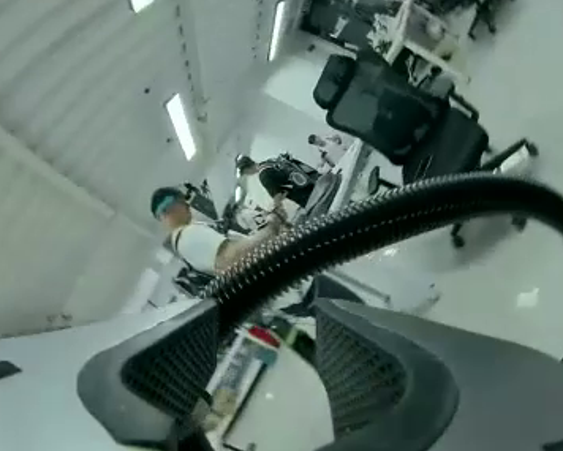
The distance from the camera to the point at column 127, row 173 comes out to 2.71 metres.
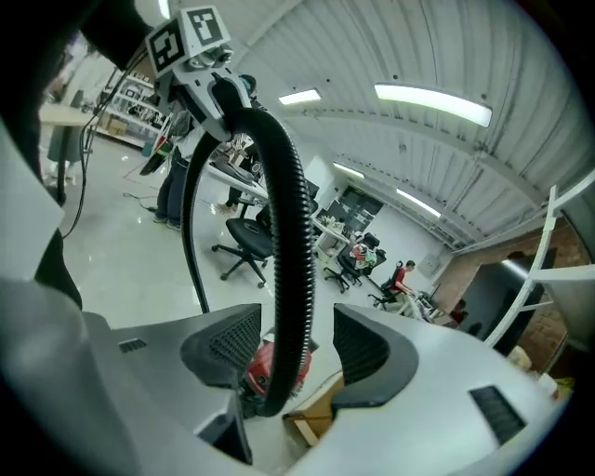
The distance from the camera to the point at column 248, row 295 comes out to 1.25 metres.
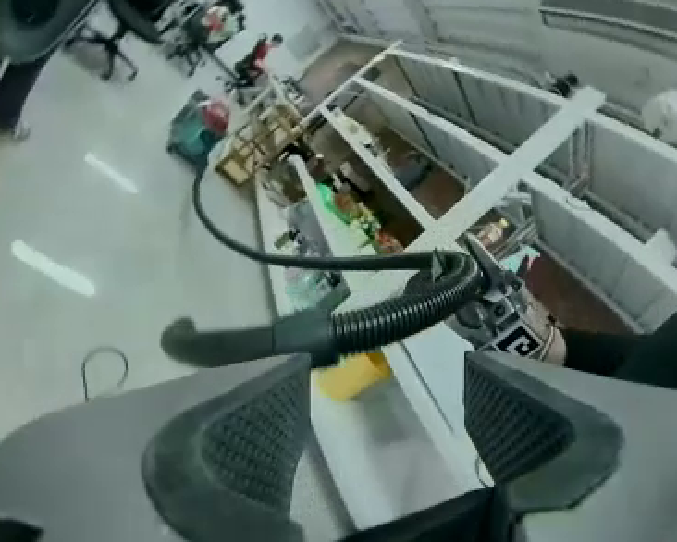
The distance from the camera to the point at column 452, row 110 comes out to 2.08 metres.
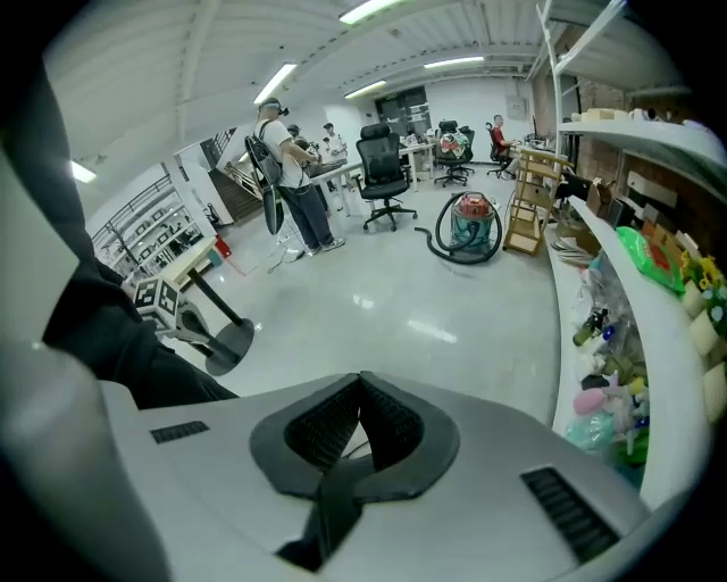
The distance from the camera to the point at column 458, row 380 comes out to 0.71 metres.
